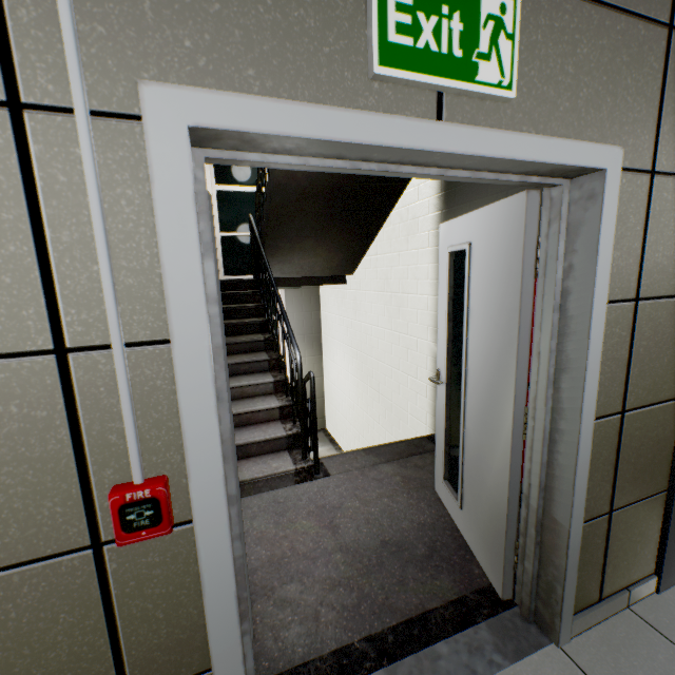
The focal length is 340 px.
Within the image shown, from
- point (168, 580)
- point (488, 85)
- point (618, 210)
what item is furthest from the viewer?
point (618, 210)

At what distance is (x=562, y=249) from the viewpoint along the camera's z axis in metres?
1.38

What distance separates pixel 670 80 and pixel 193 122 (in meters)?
1.74

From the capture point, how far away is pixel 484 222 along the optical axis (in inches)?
70.5

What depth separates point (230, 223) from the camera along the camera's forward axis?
671cm

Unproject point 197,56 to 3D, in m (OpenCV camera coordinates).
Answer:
(-0.31, -0.63, 0.76)

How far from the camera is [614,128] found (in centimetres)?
122

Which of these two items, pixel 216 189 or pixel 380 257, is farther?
pixel 216 189

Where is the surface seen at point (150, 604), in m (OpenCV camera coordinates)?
(-0.51, 0.73, 0.92)

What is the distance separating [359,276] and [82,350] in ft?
15.6

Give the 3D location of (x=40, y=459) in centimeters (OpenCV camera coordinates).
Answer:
(-69, 28, 78)

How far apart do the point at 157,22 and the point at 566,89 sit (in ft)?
4.03

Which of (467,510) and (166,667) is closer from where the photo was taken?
(166,667)

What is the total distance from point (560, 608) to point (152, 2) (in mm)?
2557

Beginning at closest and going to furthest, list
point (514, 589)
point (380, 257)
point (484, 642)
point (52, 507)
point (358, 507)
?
point (52, 507) < point (484, 642) < point (514, 589) < point (358, 507) < point (380, 257)

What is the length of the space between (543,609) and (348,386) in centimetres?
468

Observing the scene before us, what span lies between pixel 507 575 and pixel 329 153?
217 cm

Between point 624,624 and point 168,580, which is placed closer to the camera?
point 168,580

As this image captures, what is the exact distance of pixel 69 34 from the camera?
667 mm

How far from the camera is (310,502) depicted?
2664 mm

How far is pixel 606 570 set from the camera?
65.7 inches

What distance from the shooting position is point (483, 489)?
6.39ft

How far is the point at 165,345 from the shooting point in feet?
2.73
